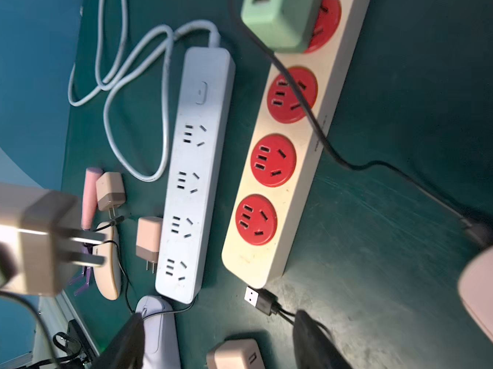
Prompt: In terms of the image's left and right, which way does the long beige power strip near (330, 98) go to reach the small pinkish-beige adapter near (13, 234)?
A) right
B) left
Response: B

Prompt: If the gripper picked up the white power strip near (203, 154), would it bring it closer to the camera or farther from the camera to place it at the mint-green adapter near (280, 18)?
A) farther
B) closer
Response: B

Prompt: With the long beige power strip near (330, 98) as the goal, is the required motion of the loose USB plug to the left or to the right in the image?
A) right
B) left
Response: A

